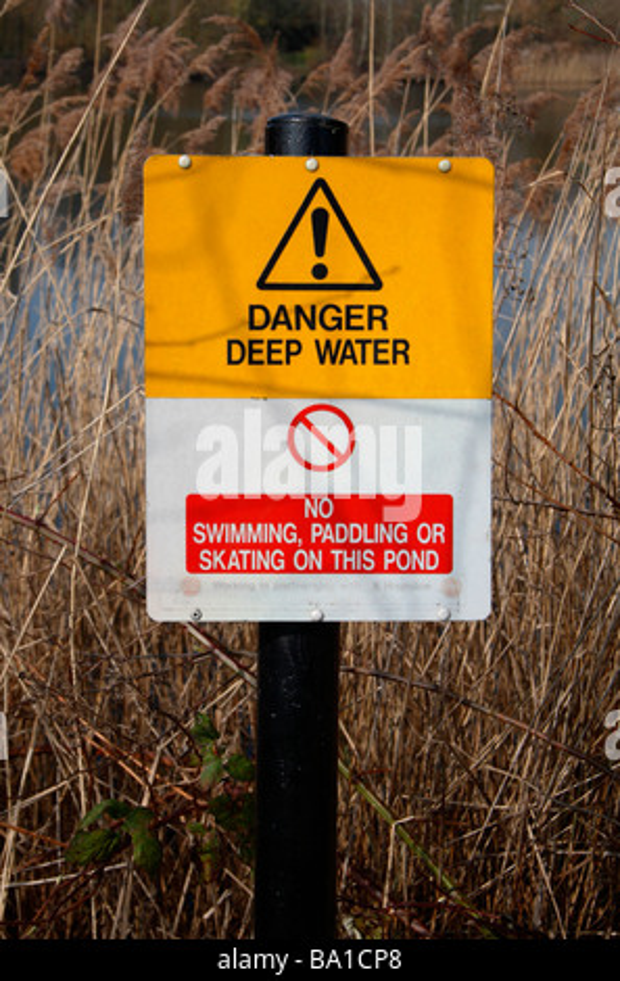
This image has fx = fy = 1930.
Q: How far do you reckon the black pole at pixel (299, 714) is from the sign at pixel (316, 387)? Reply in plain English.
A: The vector from the black pole at pixel (299, 714) to the sign at pixel (316, 387) has a length of 0.29 m.
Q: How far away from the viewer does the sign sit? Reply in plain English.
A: The camera sees the sign at a depth of 1.70 m.
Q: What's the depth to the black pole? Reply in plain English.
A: The range from the camera to the black pole is 1.73 m.
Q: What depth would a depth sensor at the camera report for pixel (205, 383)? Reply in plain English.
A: The depth of pixel (205, 383) is 1.71 m.
